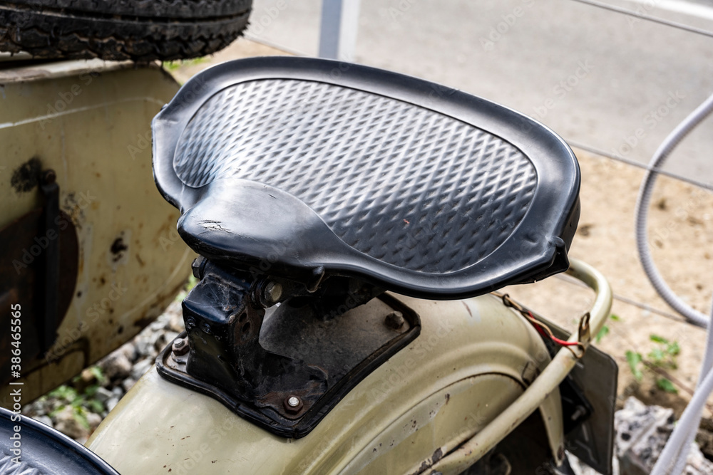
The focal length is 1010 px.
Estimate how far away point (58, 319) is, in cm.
104.7
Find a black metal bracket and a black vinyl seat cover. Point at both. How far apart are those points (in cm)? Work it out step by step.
Black metal bracket: at (282, 343), depth ~ 77.7 cm
Black vinyl seat cover: at (363, 179), depth ~ 72.3 cm
Offset in the image plane ~ 13.8 cm
Depth offset = 77.7 - 72.3 = 5.4 cm
Distance = sqrt(offset in the image plane**2 + depth offset**2) = sqrt(13.8**2 + 5.4**2) = 14.8 cm
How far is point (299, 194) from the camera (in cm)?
70.5
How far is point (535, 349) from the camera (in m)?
0.937
